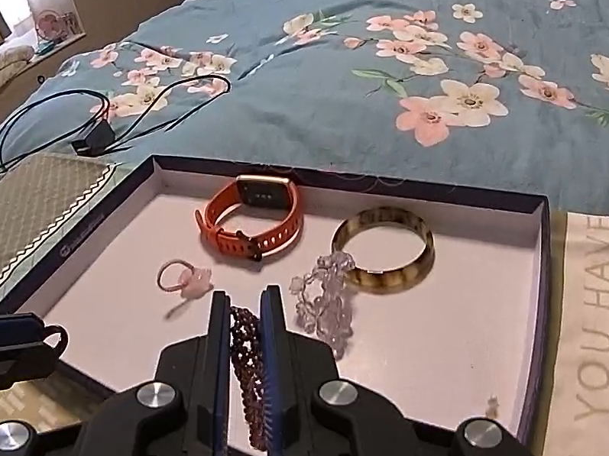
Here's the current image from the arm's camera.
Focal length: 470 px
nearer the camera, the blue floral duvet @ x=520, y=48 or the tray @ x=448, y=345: The tray.
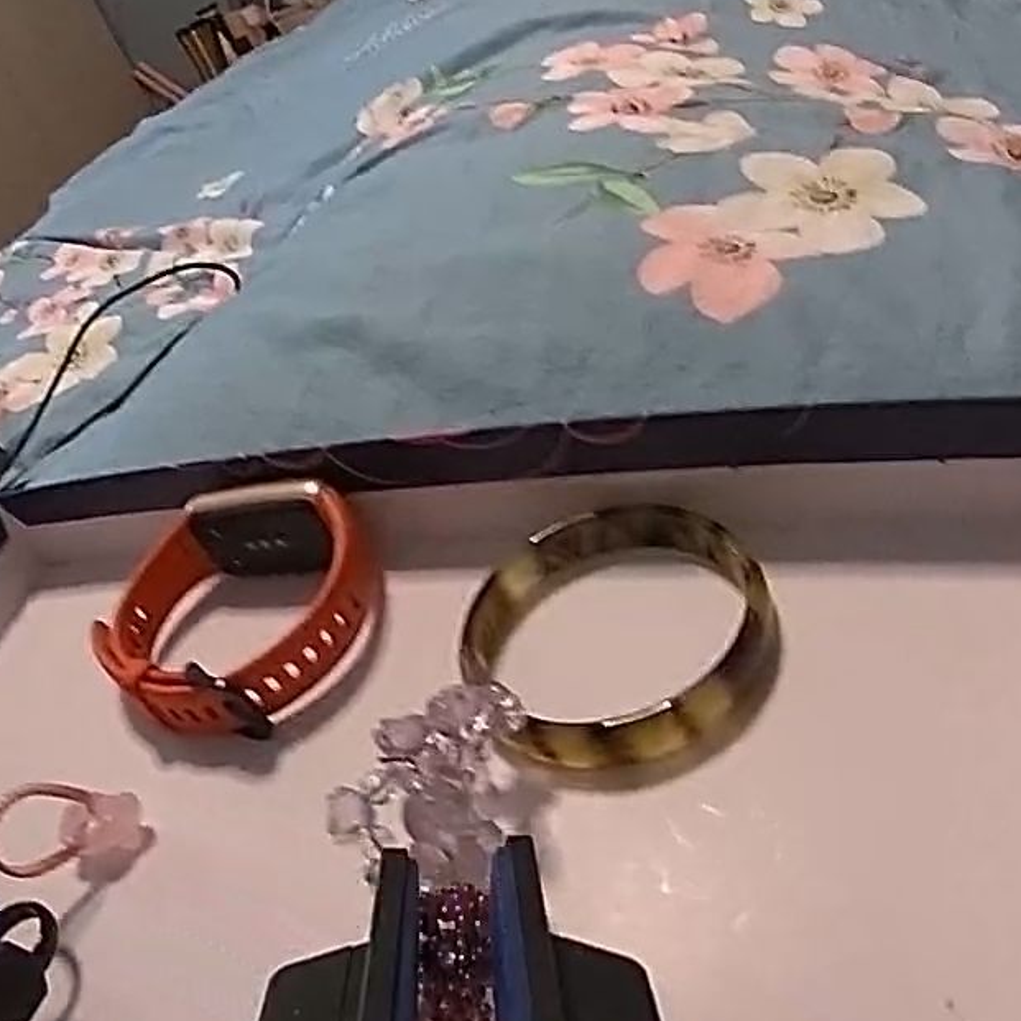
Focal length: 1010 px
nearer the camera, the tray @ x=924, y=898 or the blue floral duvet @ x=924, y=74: The tray.
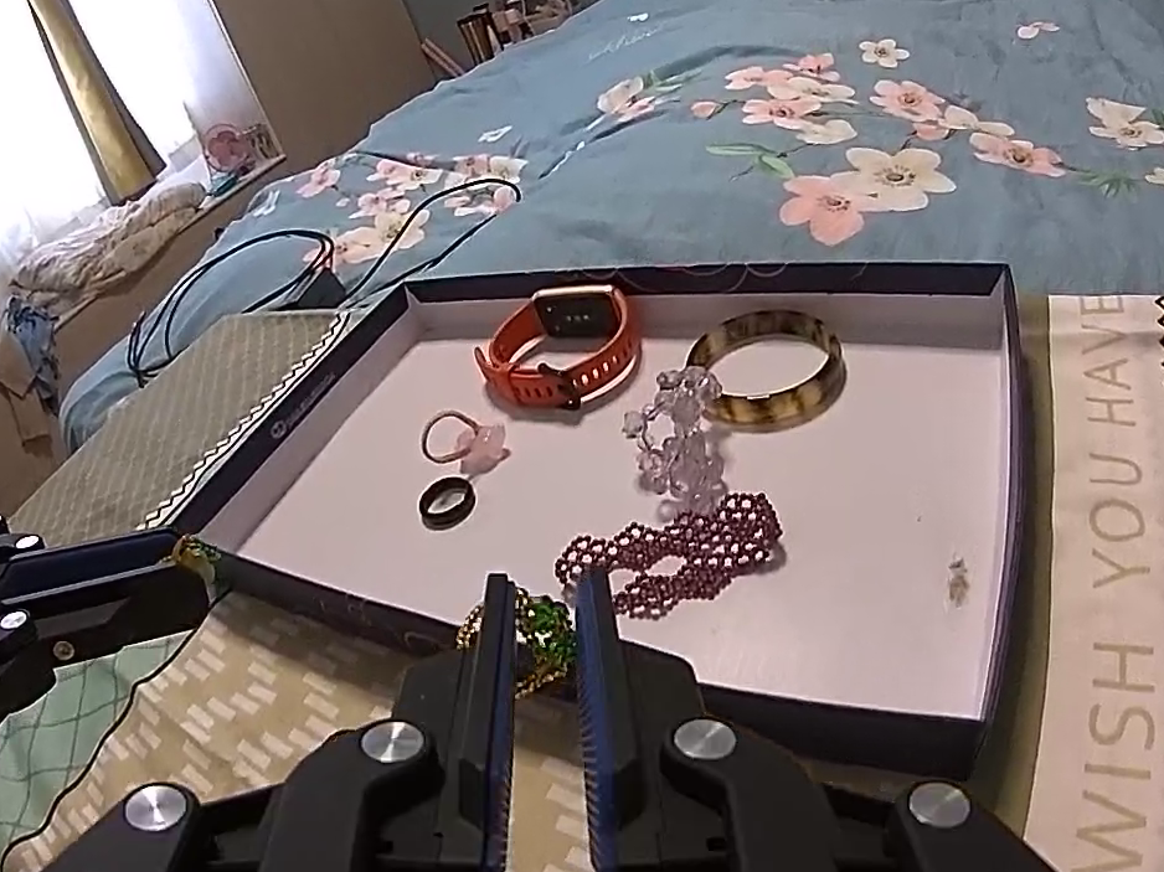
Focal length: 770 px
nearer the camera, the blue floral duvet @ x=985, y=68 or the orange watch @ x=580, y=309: The orange watch.
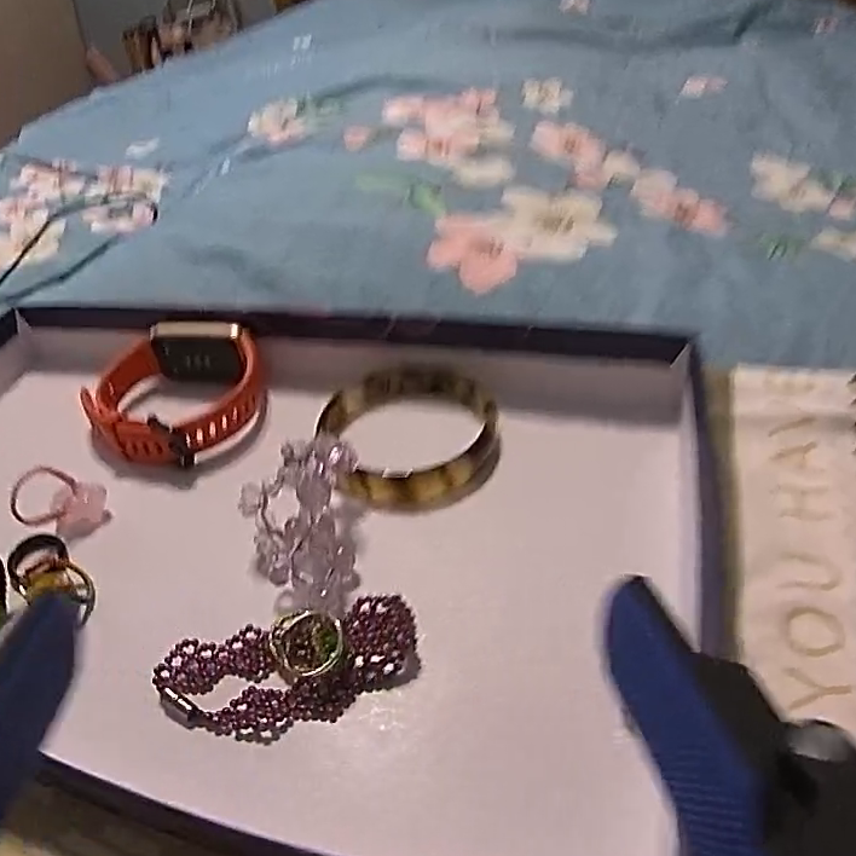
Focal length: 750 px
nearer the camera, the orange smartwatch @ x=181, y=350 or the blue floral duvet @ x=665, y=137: The orange smartwatch.
